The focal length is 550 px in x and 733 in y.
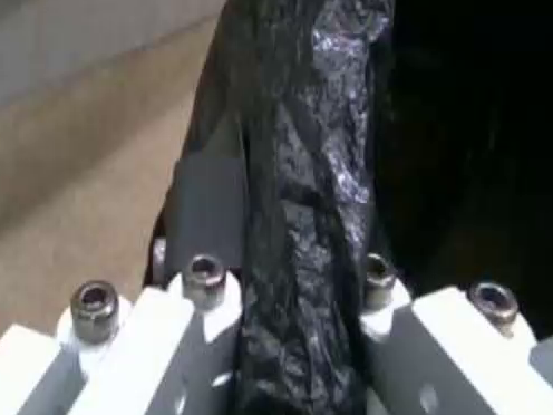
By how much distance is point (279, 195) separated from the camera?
101 mm

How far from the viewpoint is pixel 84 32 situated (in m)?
0.57

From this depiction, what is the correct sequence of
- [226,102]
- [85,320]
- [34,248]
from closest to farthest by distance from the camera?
1. [85,320]
2. [226,102]
3. [34,248]

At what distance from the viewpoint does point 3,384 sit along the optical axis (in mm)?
75

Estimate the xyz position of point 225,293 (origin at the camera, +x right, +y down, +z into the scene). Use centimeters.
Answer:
(-0.9, 1.1, 9.9)

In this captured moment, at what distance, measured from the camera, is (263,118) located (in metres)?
0.11

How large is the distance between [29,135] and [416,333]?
550 mm

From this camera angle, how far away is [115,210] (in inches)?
21.74

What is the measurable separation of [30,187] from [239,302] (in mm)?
495

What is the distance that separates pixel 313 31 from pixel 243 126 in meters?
0.02

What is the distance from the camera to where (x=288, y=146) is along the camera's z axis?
10.3 centimetres

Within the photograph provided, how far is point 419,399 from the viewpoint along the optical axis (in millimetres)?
89

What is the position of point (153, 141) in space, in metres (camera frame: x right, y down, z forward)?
(-0.140, -0.057, 0.605)

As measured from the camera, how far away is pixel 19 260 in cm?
49.4

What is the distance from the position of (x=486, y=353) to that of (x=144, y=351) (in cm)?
4.9

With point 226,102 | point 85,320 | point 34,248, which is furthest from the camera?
point 34,248

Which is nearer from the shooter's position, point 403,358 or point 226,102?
point 403,358

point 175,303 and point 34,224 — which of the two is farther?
point 34,224

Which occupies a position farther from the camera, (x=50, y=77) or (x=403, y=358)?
(x=50, y=77)

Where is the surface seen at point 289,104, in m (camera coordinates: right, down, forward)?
(0.002, -0.015, 0.106)

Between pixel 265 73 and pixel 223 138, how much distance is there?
0.02 m

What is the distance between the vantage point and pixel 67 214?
0.53m

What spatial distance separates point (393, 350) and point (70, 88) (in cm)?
57.4
